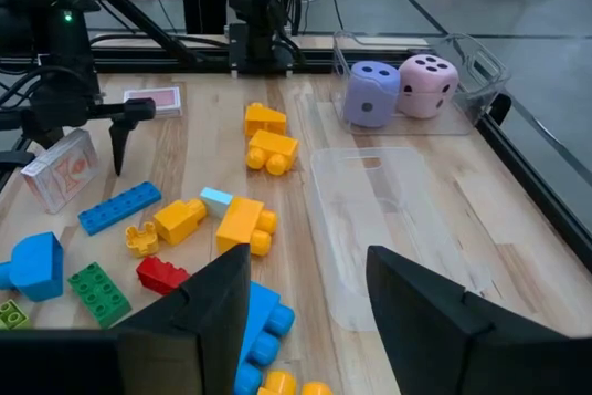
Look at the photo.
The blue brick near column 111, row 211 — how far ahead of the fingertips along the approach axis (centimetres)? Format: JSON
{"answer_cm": 30.8}
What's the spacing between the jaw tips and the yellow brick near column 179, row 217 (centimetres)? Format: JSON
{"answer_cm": 32.6}
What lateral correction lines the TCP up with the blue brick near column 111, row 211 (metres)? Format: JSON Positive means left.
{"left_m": 0.213}
